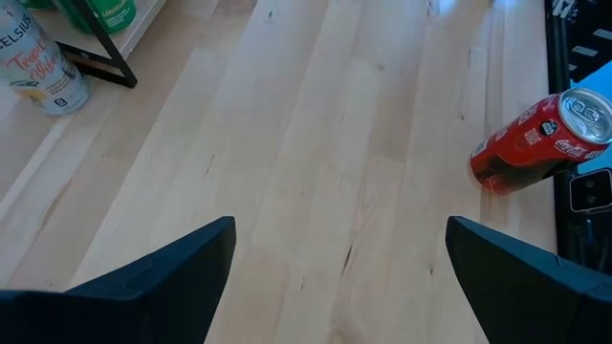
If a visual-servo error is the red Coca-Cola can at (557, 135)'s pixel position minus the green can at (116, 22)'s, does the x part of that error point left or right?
Right.
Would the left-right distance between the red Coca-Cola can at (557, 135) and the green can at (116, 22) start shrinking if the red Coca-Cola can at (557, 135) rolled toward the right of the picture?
No.
